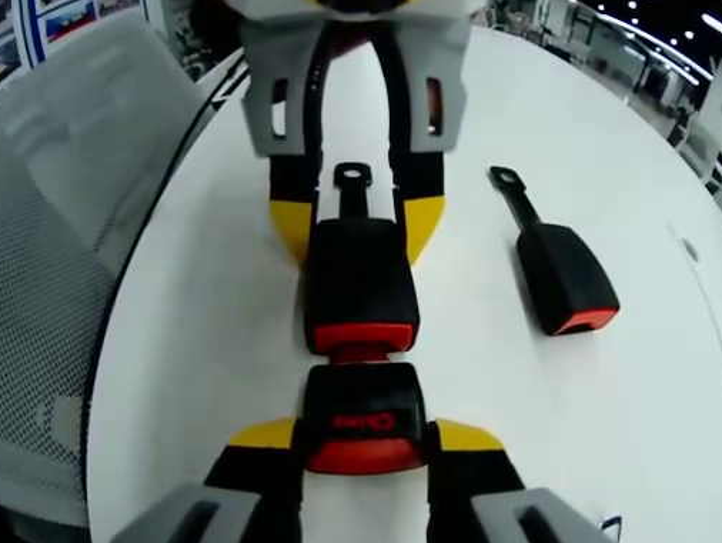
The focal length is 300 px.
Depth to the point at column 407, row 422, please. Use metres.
0.102 metres.
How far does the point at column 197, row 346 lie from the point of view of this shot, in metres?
0.142 metres.
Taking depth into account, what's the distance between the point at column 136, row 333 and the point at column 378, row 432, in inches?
6.0 inches.
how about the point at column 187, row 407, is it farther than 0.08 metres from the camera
Yes.
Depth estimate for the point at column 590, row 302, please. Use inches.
5.1 inches.
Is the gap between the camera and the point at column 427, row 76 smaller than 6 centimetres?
No.
